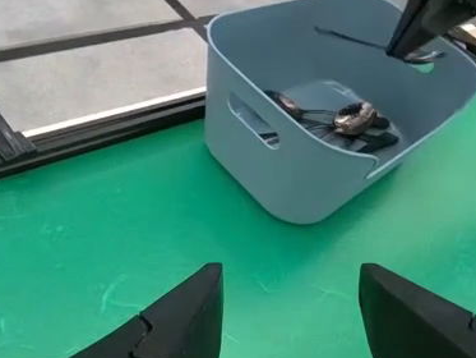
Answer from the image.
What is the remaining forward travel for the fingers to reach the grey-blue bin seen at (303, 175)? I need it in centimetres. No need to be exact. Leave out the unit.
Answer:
21
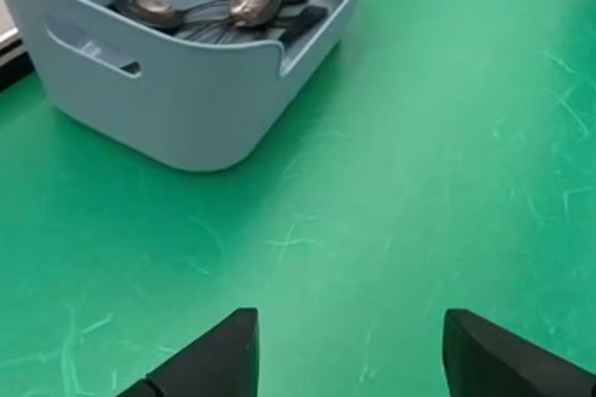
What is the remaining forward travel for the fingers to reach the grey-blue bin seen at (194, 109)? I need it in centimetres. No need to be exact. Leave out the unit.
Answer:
21
